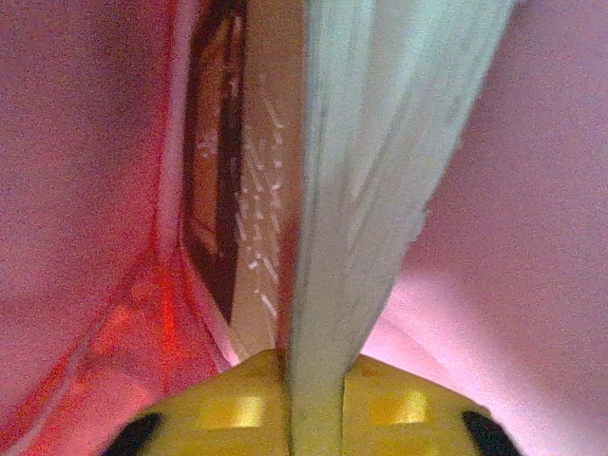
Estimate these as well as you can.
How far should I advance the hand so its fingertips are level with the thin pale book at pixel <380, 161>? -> Around 0.8 centimeters to go.
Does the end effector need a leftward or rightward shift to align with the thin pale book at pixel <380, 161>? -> Right, no doubt.
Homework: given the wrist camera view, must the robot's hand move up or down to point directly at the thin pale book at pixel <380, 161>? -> Should be up.
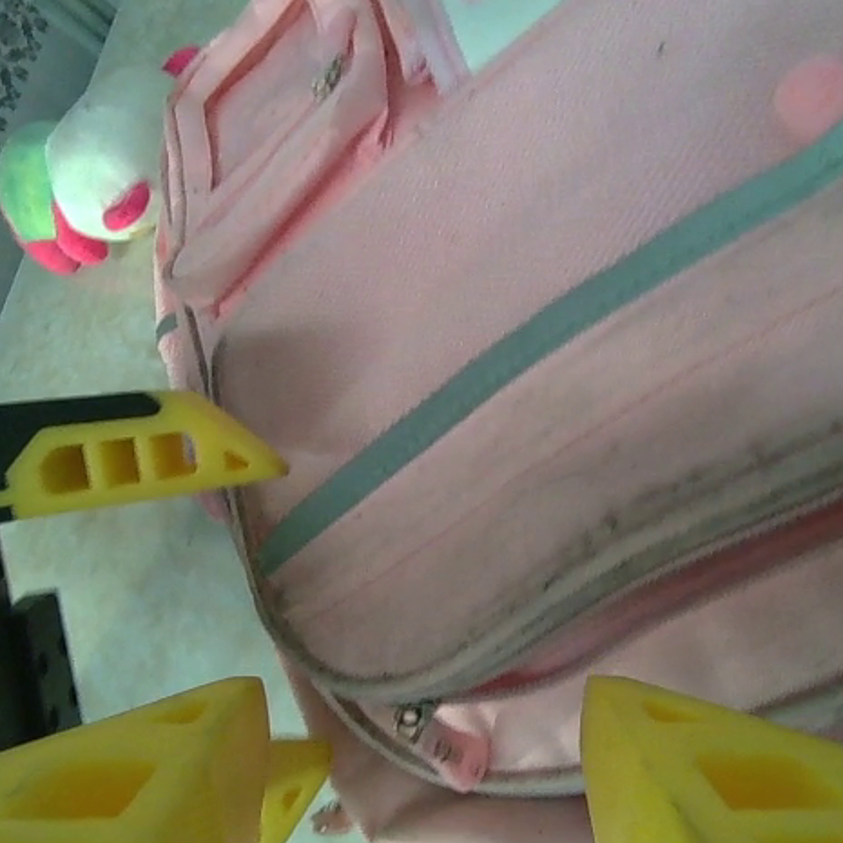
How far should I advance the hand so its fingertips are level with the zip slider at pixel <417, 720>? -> Around 6.1 centimeters to go.
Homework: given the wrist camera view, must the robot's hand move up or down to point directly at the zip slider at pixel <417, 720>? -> Should be down.
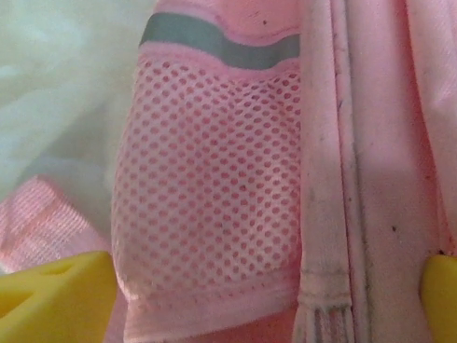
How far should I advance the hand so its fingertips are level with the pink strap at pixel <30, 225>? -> Around 2.3 centimeters to go.
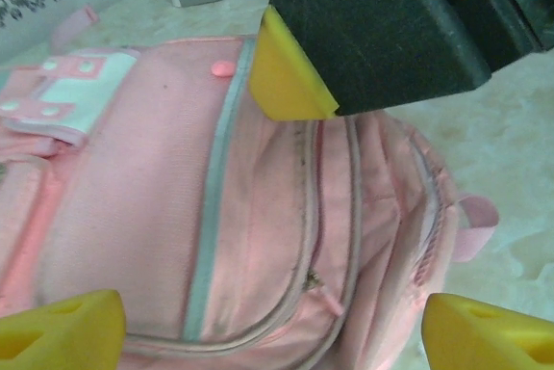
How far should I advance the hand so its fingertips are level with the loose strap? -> Around 17.2 centimeters to go.
